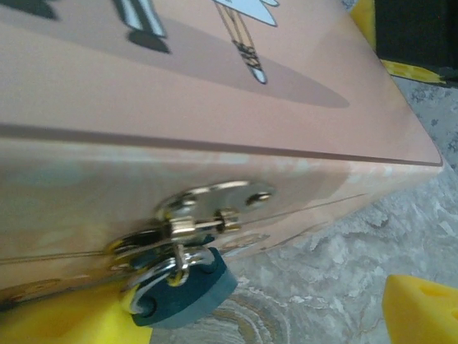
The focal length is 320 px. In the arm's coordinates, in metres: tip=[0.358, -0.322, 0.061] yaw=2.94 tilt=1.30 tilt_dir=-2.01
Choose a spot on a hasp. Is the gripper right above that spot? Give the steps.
Hasp: at (213, 205)
Spot straight below the gripper: (194, 331)
Error right in the image ≈ -0.036 m, after correcting for the viewing angle (in raw pixels, the point is right of the landing spot)
Error up in the image ≈ -0.002 m
Image right, in the arm's axes = (cos(yaw), sin(yaw)) = (cos(2.94), sin(2.94)) = (-0.980, 0.200)
Image up, in the arm's axes = (-sin(yaw), cos(yaw)) = (-0.200, -0.980)
Move = error right × image right + error up × image up = -0.036 × (-0.980, 0.200) + (-0.002) × (-0.200, -0.980) = (0.036, -0.005) m
New position = tip + move = (0.358, -0.322) + (0.036, -0.005) = (0.394, -0.327) m
Distance to move = √(0.036² + (-0.005)²) = 0.036 m
Lined up (within 0.02 m)? 0.036 ≥ 0.02, so no
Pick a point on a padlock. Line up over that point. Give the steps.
Padlock: at (186, 291)
Spot straight below the gripper: (194, 331)
Error right in the image ≈ -0.028 m
Error up in the image ≈ -0.009 m, after correcting for the viewing angle (in raw pixels, the point is above the landing spot)
Image right, in the arm's axes = (cos(yaw), sin(yaw)) = (cos(2.94), sin(2.94)) = (-0.980, 0.200)
Image up, in the arm's axes = (-sin(yaw), cos(yaw)) = (-0.200, -0.980)
Move = error right × image right + error up × image up = -0.028 × (-0.980, 0.200) + (-0.009) × (-0.200, -0.980) = (0.029, 0.003) m
New position = tip + move = (0.358, -0.322) + (0.029, 0.003) = (0.387, -0.319) m
Distance to move = √(0.029² + 0.003²) = 0.029 m
Lined up before the move (within 0.02 m)? 0.029 ≥ 0.02, so no
